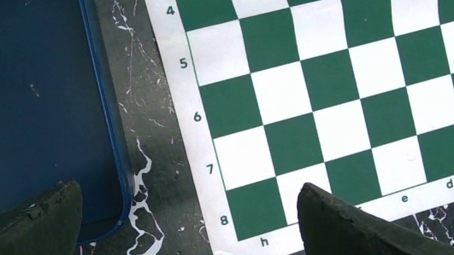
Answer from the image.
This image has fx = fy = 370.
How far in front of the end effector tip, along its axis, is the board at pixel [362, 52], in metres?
I'd say 0.14 metres.
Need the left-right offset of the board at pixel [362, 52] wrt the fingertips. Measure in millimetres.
Probably 123 millimetres right.
